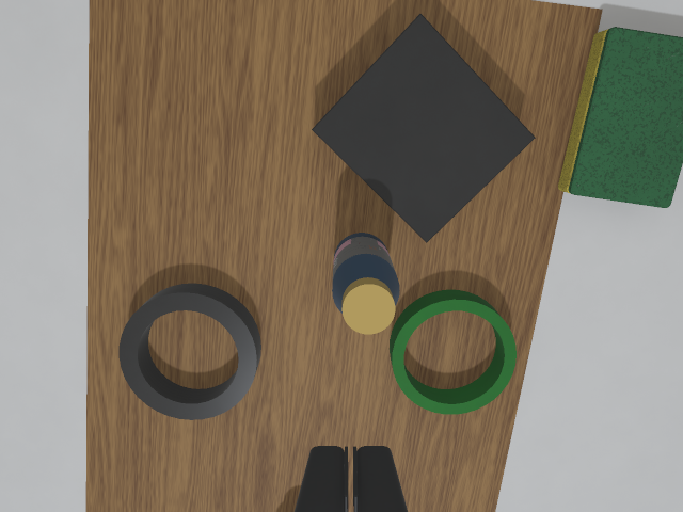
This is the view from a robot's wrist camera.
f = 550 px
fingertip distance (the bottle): 19.4 centimetres
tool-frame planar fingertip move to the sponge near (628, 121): right 18.8 centimetres; up 6.4 centimetres
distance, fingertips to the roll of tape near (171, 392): 34.7 centimetres
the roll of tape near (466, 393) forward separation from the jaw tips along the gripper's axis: 28.9 centimetres
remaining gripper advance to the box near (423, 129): 26.7 centimetres
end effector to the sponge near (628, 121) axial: 28.5 centimetres
